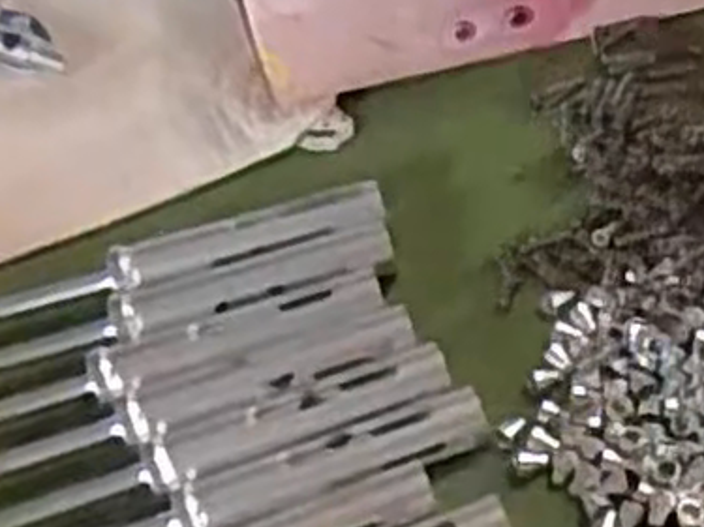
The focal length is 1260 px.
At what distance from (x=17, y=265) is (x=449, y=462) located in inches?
6.62

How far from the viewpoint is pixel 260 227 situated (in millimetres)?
424

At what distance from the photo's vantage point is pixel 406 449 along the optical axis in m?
0.363

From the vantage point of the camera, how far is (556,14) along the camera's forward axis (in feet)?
1.483

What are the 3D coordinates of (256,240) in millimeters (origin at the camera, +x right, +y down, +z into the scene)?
(-29, -7, 422)

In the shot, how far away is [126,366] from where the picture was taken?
0.400 meters

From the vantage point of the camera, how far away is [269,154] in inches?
18.21

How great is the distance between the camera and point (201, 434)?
376mm

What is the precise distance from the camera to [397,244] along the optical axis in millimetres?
425

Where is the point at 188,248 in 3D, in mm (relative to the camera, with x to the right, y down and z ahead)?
(-50, -5, 425)

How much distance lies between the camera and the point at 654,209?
0.392m

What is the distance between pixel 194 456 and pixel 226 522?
0.024 meters

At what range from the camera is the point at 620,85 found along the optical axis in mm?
435

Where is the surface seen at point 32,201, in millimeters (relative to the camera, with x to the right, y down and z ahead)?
(-105, -21, 468)

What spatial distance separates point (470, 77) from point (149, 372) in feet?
0.515

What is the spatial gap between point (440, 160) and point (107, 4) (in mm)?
173

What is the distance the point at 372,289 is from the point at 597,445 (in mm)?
89

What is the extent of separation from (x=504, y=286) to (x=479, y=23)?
0.106 meters
